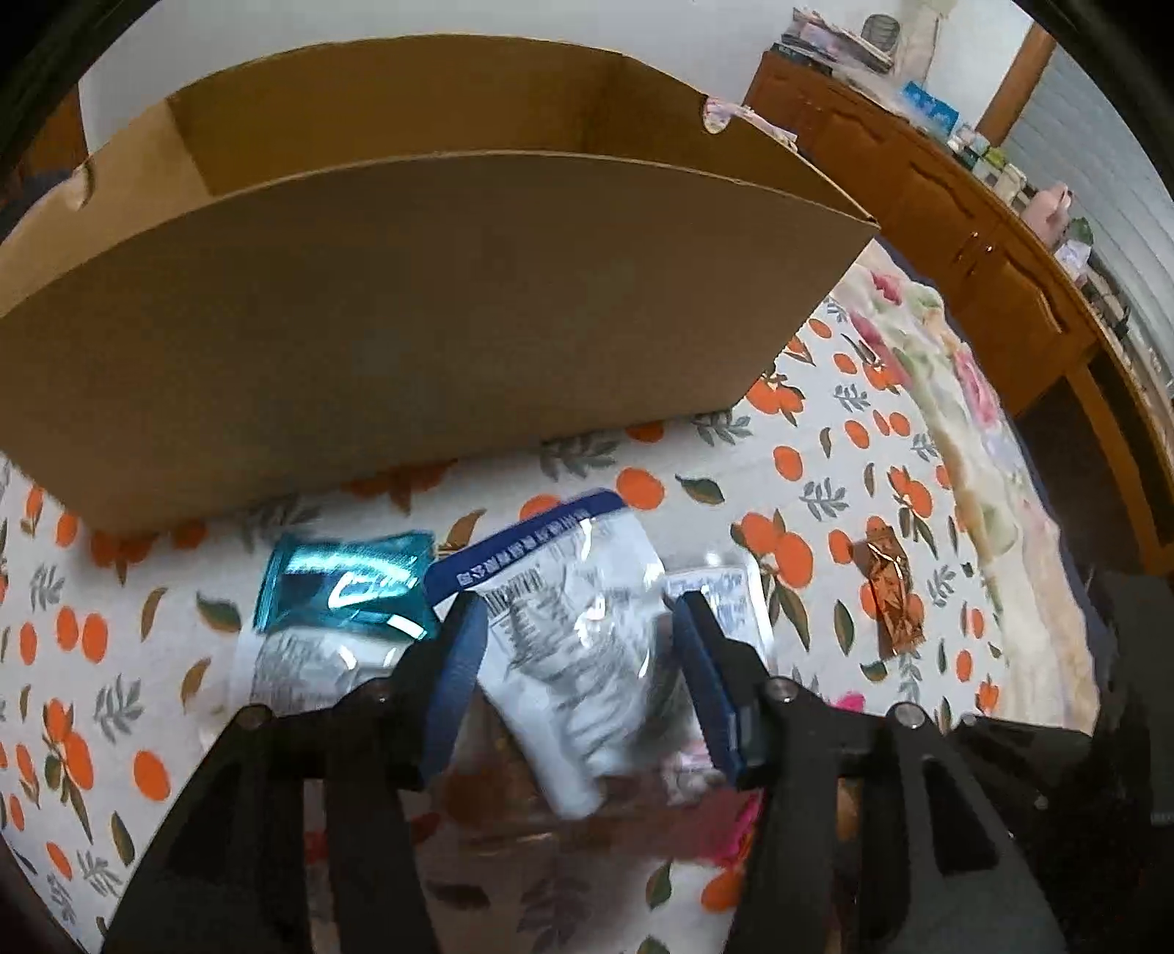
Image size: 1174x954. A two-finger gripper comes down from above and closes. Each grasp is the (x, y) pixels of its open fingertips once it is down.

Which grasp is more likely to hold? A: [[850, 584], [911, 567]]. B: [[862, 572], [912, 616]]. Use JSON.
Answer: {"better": "A", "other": "slips"}

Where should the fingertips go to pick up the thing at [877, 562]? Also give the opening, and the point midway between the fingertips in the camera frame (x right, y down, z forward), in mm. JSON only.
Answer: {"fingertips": [[856, 605], [916, 578]], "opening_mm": 62, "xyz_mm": [163, 55, 196]}

